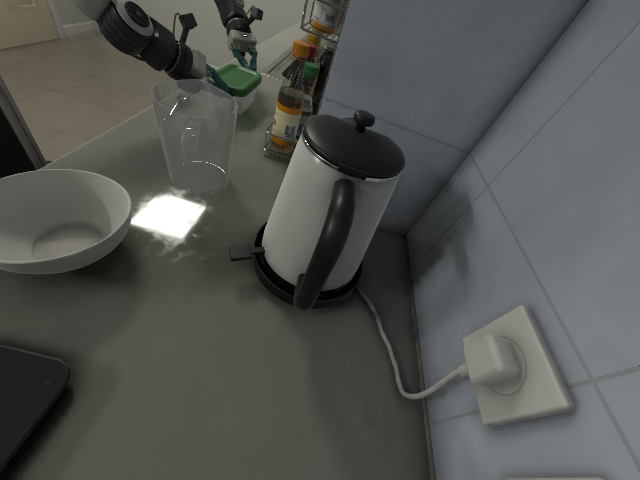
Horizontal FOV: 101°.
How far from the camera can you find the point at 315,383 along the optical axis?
317 mm

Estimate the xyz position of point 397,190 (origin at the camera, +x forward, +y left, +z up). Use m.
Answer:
(0.484, -0.143, 0.091)

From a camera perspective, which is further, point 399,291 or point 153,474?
point 399,291

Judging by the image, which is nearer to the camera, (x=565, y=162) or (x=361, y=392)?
(x=565, y=162)

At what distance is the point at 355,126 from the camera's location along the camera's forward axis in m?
0.299

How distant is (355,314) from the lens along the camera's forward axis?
1.302ft

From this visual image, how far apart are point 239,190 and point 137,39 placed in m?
0.292

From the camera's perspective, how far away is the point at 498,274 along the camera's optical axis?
0.289 meters

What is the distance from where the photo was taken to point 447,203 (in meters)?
0.437

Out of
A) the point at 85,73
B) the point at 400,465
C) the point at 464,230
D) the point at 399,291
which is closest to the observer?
the point at 400,465

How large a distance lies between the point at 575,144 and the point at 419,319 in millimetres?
283

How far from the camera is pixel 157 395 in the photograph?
267 mm

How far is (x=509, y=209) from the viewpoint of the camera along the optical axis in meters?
0.303

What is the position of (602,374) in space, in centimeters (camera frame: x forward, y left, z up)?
(17.8, -19.1, -9.1)

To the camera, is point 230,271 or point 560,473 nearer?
point 560,473

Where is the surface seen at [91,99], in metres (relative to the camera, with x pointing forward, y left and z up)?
(1.965, 1.711, 1.052)

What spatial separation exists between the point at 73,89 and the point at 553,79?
113.23 inches

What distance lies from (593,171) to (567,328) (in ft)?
0.445

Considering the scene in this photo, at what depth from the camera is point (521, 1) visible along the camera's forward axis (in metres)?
0.293

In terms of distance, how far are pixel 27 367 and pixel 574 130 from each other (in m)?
0.559

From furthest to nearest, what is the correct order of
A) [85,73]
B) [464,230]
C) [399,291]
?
[85,73], [399,291], [464,230]

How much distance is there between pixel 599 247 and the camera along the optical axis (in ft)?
0.665

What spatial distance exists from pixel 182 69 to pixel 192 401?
0.570 metres
